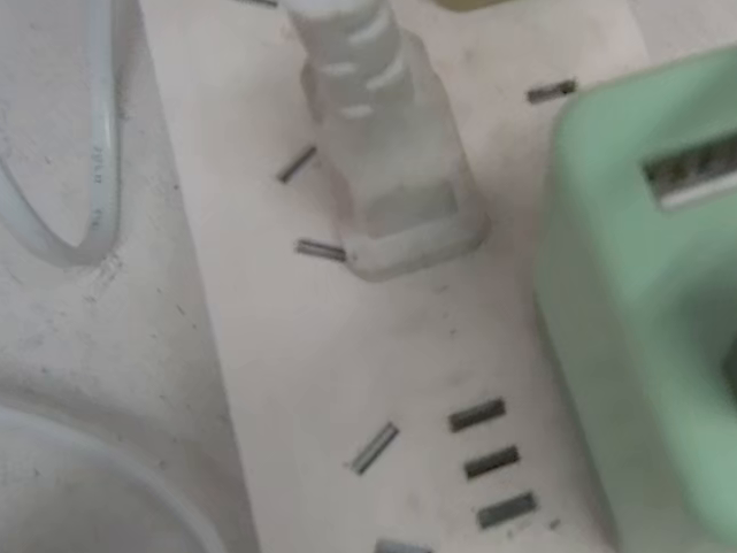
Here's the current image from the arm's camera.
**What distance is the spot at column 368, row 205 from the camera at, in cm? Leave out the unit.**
11.4

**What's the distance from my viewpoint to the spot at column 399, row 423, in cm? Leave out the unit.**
11.9

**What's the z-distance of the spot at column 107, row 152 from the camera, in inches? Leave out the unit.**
6.3

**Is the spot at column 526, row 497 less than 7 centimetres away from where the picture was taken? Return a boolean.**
false

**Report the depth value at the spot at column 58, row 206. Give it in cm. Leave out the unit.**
16.0

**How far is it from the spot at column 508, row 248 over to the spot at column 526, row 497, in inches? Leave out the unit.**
1.4

